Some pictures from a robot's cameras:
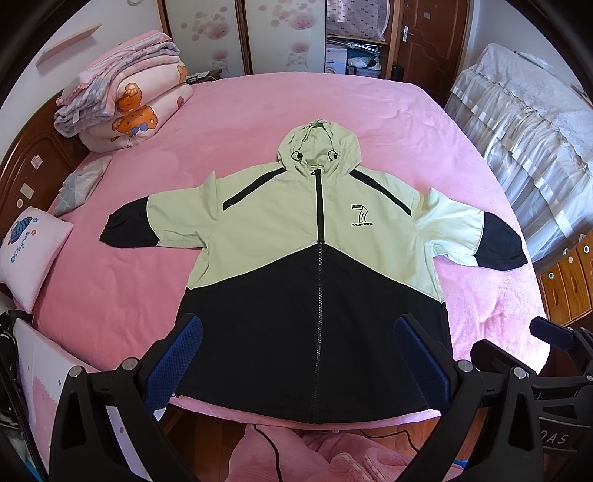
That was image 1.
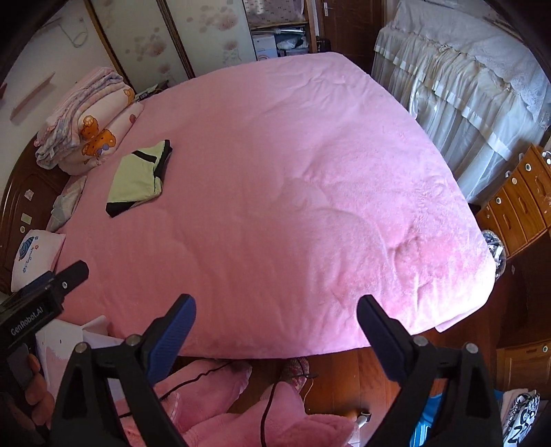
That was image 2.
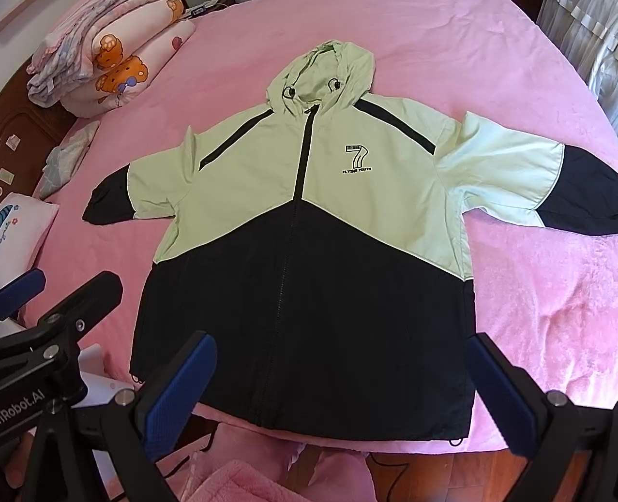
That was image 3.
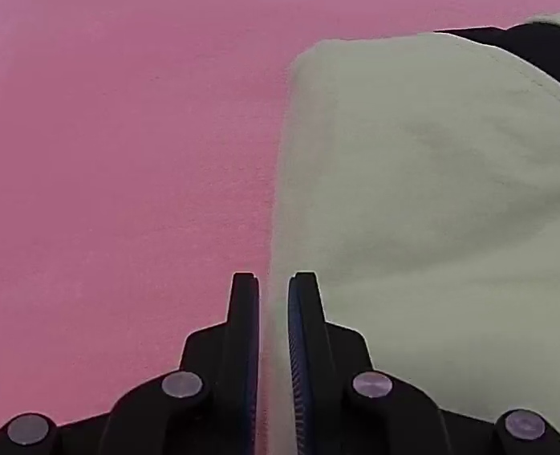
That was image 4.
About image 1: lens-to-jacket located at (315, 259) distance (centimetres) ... 48.3
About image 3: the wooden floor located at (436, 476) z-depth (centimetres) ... 74.0
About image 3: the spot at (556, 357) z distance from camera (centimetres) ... 30.1
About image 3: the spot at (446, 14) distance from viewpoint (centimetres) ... 71.2
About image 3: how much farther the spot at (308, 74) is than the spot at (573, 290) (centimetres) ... 30.4
